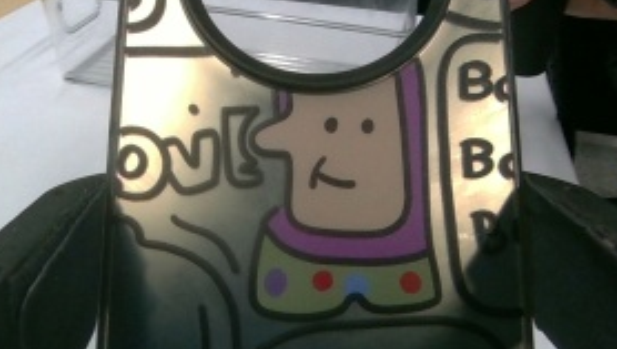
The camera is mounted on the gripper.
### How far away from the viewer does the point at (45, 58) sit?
Approximately 381 millimeters.

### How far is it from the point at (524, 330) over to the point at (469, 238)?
roughly 17 millimeters

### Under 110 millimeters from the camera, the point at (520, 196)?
Yes

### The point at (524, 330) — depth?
It's about 84 millimeters away.

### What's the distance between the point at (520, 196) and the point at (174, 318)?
The distance is about 62 millimeters.

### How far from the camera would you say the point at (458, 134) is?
It's roughly 87 millimeters from the lens.

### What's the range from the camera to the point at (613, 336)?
I'd estimate 68 millimeters.

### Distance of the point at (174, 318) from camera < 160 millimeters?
Yes

